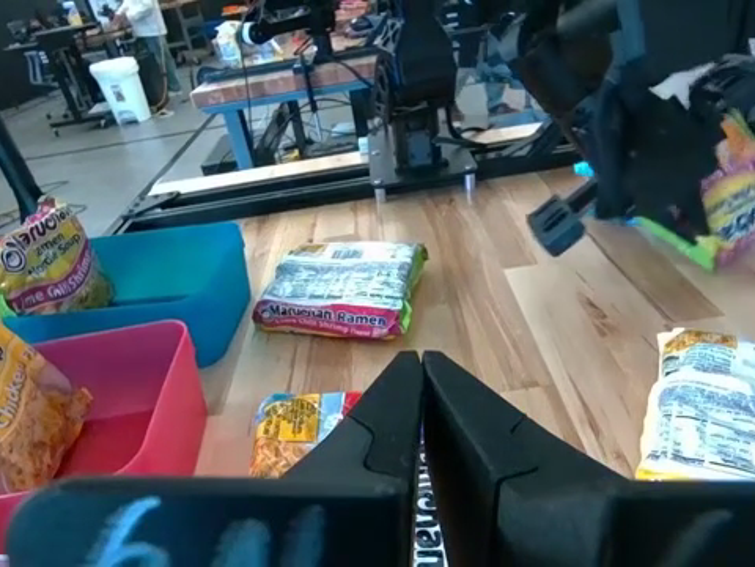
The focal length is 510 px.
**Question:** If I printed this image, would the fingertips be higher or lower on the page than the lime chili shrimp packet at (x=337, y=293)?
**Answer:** lower

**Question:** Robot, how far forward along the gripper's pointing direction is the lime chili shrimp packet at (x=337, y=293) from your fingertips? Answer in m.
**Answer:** 0.278 m

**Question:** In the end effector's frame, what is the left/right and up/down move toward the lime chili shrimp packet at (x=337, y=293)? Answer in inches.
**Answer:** left 1.7 in; down 3.4 in

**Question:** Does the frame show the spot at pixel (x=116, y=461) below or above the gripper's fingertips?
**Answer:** below

